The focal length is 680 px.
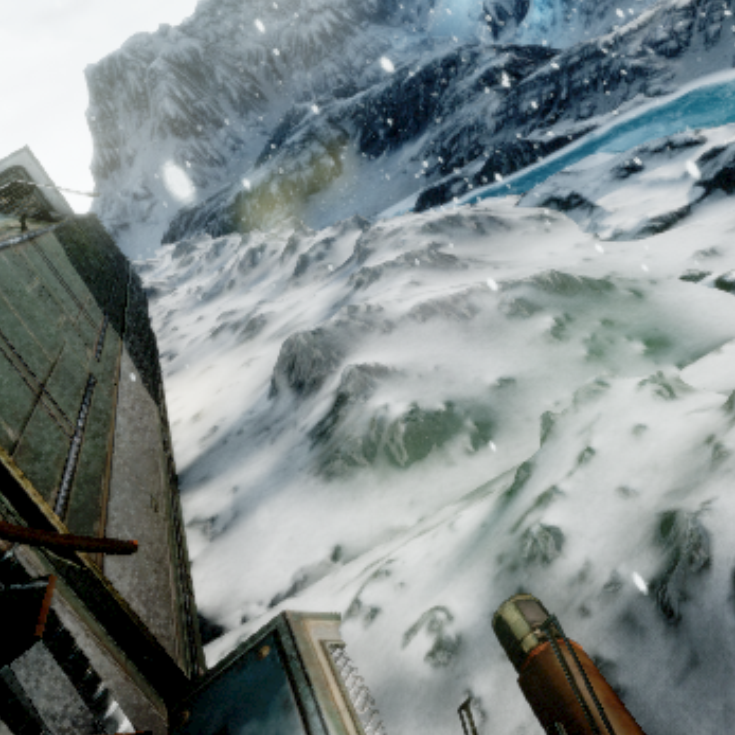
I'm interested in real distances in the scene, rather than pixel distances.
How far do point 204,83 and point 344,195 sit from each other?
2078 cm

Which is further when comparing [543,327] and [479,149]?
[479,149]

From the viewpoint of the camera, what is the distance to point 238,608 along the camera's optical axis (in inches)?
191

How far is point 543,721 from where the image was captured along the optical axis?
285 cm

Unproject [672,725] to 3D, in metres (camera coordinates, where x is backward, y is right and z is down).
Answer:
(-2.74, 1.09, 1.25)

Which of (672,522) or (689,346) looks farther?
(689,346)

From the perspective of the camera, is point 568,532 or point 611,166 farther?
point 611,166

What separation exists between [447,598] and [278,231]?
1507 cm

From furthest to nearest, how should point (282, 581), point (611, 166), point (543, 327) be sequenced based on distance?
point (611, 166) > point (543, 327) > point (282, 581)

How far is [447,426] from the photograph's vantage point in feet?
18.4

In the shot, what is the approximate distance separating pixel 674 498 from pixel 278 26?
40.0 meters

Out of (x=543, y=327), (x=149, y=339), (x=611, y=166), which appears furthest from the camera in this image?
(x=149, y=339)

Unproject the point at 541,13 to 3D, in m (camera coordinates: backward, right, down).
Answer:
(-23.81, 6.59, -13.39)

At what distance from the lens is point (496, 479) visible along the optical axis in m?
5.09

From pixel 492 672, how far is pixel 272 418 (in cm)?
415

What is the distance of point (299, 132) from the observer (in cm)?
2383

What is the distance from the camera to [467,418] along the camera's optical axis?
563 centimetres

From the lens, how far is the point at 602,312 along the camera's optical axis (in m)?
6.31

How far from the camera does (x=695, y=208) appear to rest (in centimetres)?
795

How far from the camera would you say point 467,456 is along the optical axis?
17.7 feet

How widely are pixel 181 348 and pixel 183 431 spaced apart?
13.0ft

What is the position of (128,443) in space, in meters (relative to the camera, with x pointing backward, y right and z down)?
(-6.03, -2.08, 0.61)

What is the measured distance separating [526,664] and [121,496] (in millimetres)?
3051
